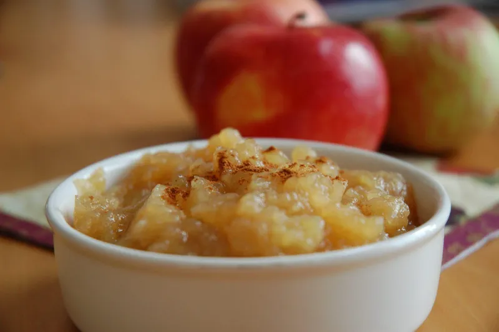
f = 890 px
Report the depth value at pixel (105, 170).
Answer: 30.5cm
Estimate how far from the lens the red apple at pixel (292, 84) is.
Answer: 38.6cm
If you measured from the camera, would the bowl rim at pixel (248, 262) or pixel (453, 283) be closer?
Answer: the bowl rim at pixel (248, 262)
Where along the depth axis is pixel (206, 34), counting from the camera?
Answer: 45.9cm
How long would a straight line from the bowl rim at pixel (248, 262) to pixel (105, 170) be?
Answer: 9.6cm
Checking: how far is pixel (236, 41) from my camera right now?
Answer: 40.0cm
